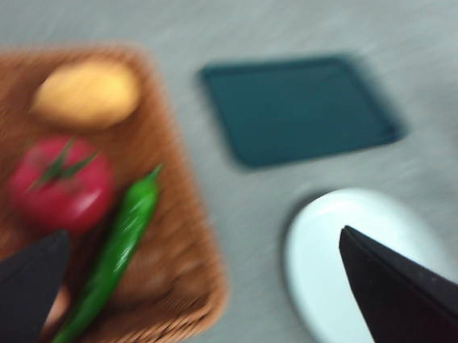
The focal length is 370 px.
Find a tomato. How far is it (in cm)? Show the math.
Position in the image: (69, 202)
Endpoints: (24, 155), (102, 217)
Size in pixels = √((102 - 24)² + (217 - 155)²) = 100 px
True size ≈ 8.0 cm
Distance from the camera = focal length × true size / size in pixels = 370 × 8.0 / 100 = 29.6 cm
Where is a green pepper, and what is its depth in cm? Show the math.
Position in the image: (139, 200)
Endpoints: (100, 251), (127, 264)
Size in pixels = √((127 - 100)² + (264 - 251)²) = 30 px
True size ≈ 2.5 cm
Distance from the camera = focal length × true size / size in pixels = 370 × 2.5 / 30 = 30.8 cm
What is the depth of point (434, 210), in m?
0.46
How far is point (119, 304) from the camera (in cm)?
31.6
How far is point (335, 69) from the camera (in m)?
0.56
